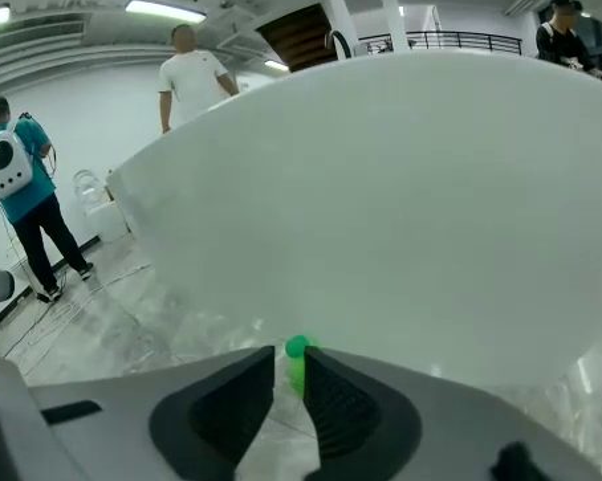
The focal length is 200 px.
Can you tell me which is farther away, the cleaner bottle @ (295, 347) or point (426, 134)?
cleaner bottle @ (295, 347)

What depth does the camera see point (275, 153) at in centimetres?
24.6

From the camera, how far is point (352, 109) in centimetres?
18.5

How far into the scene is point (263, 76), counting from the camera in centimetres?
493.4

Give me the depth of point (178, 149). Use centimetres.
30.8

